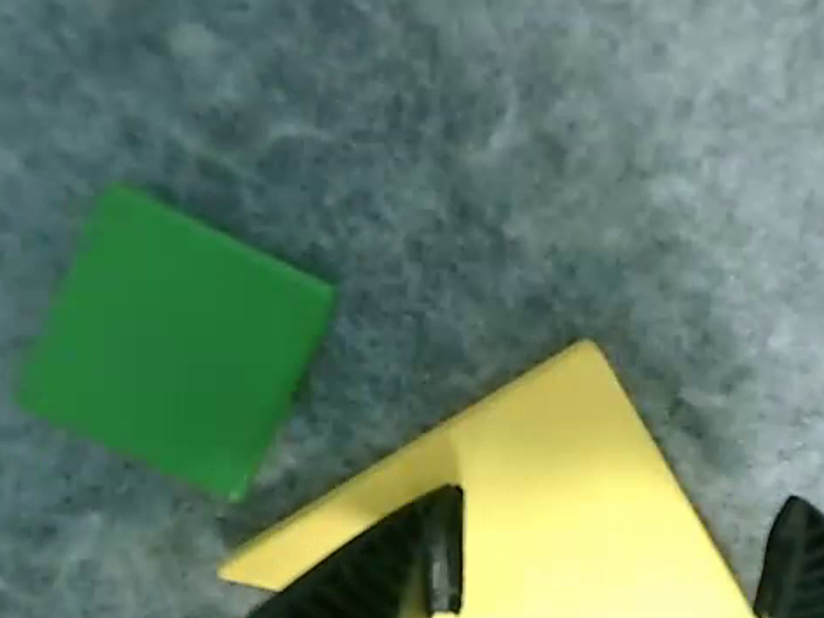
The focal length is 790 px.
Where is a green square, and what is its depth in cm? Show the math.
Position in the image: (175, 363)
Endpoints: (60, 290), (290, 400)
Span in the image = √((290 − 60)² + (400 − 290)²) = 255 px
True span ≈ 3.5 cm
Depth = focal length × true span ÷ span in the image = 790 × 3.5 ÷ 255 = 10.8 cm
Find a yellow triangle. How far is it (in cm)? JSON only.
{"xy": [531, 521], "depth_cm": 12.3}
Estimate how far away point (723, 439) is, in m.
0.13
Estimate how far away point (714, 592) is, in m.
0.13
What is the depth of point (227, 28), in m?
0.12
